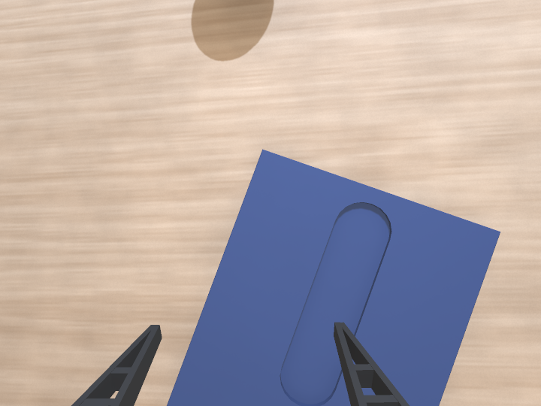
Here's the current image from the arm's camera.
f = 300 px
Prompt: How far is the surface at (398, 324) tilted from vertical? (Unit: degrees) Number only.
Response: 90

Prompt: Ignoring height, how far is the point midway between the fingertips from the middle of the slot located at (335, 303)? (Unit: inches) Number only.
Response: 1.6

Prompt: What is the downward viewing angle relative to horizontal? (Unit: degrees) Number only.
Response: 83

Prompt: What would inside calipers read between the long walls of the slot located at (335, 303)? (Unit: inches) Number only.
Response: 1.4

